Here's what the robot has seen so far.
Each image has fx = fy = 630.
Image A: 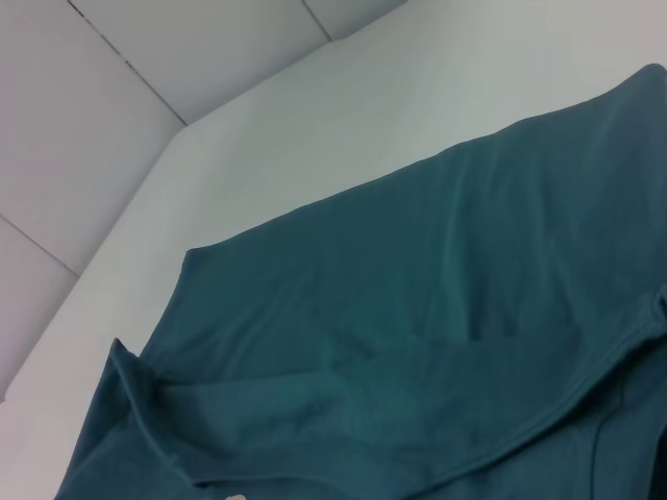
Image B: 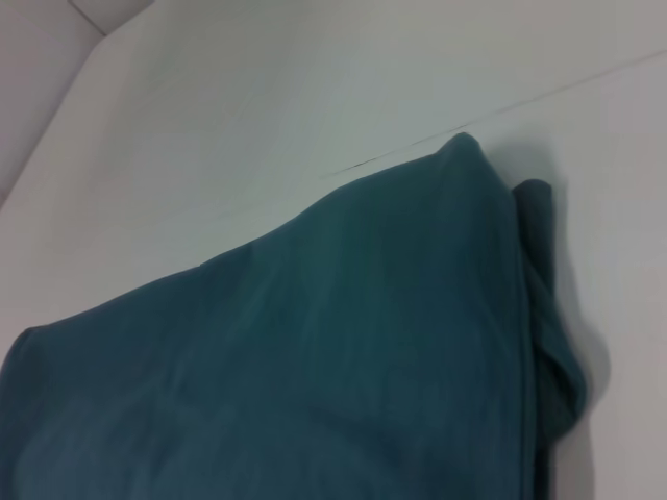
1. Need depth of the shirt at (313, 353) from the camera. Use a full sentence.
By my estimate, the shirt at (313, 353) is 0.381 metres from the camera.
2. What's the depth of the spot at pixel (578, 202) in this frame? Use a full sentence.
In this image, the depth of the spot at pixel (578, 202) is roughly 0.330 metres.
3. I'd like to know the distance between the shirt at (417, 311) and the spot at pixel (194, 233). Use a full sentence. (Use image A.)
A straight line from the shirt at (417, 311) to the spot at pixel (194, 233) would be 0.456 metres long.
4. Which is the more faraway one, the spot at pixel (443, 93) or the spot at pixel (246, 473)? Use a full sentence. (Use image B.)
Comparing the spot at pixel (246, 473) and the spot at pixel (443, 93), the more distant object is the spot at pixel (443, 93).
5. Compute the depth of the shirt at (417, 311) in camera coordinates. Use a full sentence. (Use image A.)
The shirt at (417, 311) appears at a camera distance of 0.441 metres.
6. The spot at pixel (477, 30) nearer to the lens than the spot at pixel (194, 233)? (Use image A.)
yes
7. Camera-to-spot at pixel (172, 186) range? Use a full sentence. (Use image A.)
The distance between the lens and the spot at pixel (172, 186) is 1.020 metres.
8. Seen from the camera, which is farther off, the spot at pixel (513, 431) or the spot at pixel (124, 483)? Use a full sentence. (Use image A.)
Of the spot at pixel (513, 431) and the spot at pixel (124, 483), the one sitting further away is the spot at pixel (124, 483).
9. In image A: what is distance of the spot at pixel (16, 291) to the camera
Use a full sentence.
The z-distance from the camera to the spot at pixel (16, 291) is 0.946 metres.
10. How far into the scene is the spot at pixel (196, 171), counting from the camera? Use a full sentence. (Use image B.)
The range from the camera to the spot at pixel (196, 171) is 0.636 metres.
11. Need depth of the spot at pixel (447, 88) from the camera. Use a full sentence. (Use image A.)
The camera sees the spot at pixel (447, 88) at a depth of 0.646 metres.
